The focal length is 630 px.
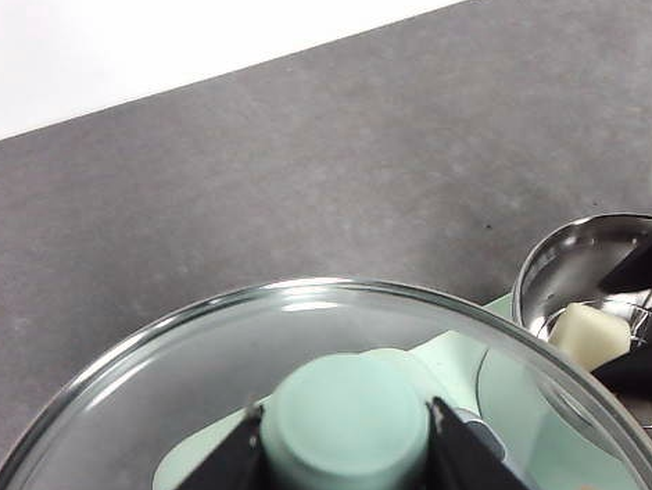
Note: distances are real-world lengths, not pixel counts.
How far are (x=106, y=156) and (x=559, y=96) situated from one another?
17.42 inches

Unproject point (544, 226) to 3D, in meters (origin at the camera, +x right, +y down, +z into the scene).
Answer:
(0.186, -0.015, 0.533)

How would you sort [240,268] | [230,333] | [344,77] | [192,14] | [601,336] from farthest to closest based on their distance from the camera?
1. [344,77]
2. [192,14]
3. [240,268]
4. [601,336]
5. [230,333]

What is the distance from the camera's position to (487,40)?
0.698 metres

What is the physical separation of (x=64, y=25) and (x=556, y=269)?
43.2cm

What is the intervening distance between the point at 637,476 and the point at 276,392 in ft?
0.324

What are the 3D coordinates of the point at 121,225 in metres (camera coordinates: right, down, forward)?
(-0.165, -0.015, 0.518)

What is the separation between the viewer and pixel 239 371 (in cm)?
18.0

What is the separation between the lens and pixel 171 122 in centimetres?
59.7

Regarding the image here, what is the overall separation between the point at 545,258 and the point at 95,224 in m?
0.354

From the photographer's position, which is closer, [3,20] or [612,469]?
[612,469]

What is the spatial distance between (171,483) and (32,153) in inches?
18.77

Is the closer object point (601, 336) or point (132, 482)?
point (132, 482)

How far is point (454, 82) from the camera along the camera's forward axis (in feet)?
2.133

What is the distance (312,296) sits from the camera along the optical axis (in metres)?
0.188

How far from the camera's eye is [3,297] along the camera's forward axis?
1.542 ft

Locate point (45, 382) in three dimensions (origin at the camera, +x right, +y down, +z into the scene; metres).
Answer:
(-0.189, 0.093, 0.429)

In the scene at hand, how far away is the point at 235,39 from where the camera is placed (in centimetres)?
62.6

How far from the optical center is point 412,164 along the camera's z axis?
574mm

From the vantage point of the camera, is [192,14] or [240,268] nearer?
[240,268]

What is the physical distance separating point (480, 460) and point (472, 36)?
26.65 inches

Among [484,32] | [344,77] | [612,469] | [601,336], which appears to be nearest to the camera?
[612,469]

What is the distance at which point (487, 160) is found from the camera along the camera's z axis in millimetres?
580
